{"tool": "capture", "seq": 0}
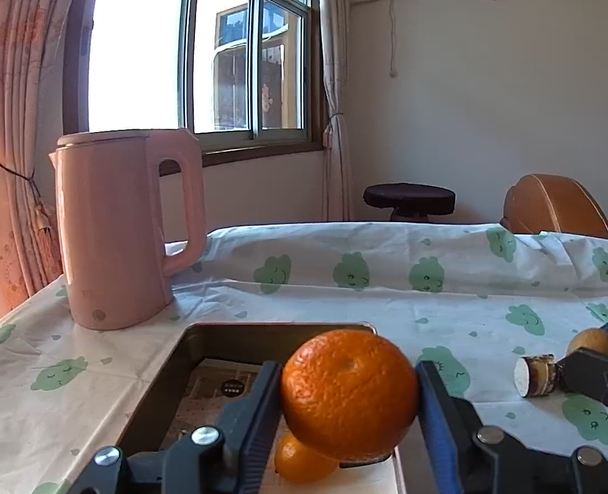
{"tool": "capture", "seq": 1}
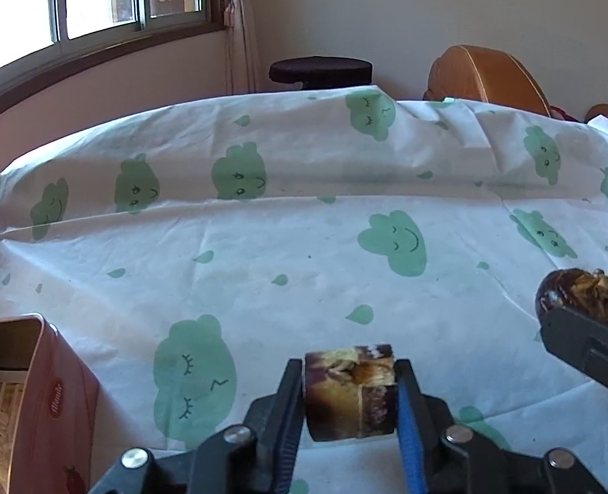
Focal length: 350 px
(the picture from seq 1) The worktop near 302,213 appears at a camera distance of 24.6 cm.
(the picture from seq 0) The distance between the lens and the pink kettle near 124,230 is 33.6 cm.
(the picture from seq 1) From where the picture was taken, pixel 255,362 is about 15.1 cm away.
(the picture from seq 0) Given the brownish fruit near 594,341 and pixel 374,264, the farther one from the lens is pixel 374,264.
